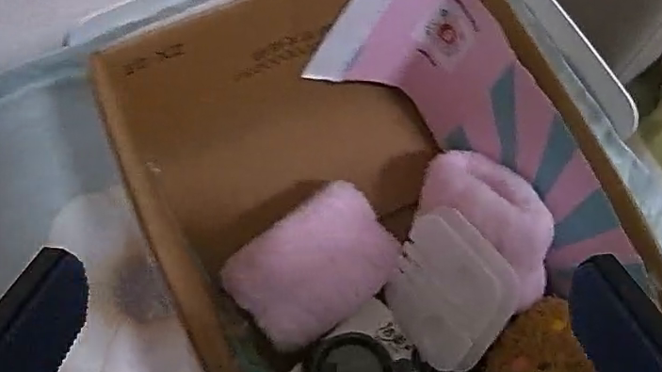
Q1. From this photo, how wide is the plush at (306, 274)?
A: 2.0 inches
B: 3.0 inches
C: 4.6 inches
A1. B

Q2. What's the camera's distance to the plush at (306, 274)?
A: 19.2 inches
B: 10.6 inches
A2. B

